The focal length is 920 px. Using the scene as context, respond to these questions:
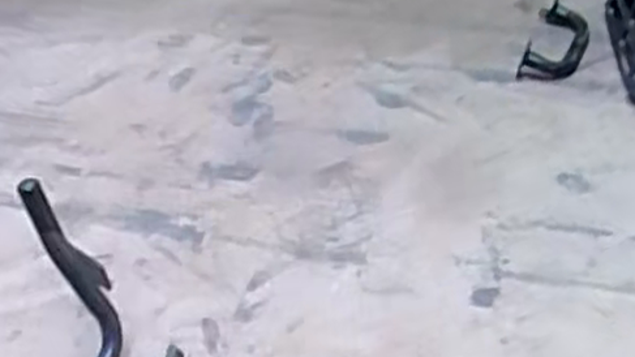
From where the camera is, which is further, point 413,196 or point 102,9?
point 102,9

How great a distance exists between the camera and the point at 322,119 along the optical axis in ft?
3.444

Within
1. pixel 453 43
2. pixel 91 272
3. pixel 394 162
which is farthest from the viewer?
pixel 453 43

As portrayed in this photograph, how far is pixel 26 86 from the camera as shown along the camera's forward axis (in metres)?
1.132

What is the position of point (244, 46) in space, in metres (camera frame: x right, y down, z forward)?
(-0.088, -0.163, 1.143)

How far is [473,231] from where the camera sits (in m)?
0.918

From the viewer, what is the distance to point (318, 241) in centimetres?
92.8

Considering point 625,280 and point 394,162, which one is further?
point 394,162

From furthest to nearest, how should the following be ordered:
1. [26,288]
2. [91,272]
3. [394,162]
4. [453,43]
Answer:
[453,43]
[394,162]
[26,288]
[91,272]

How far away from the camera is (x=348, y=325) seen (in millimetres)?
848

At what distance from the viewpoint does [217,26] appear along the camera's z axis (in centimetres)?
115.7

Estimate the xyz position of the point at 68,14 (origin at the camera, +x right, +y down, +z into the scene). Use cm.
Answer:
(-30.7, -20.5, 118.6)

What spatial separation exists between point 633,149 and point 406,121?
25.6cm

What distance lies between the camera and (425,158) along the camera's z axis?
3.316 ft

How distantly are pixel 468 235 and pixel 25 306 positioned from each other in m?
0.421

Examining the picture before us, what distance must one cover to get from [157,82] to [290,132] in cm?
17.5

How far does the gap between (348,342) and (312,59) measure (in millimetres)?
405

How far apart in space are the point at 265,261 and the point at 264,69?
0.281m

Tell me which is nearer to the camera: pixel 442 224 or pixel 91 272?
pixel 91 272

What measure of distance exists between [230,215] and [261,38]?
0.918 feet

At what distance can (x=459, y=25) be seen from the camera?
1157 mm

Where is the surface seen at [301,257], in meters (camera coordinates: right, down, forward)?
(-0.014, 0.076, 0.912)

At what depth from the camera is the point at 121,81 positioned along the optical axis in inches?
43.55
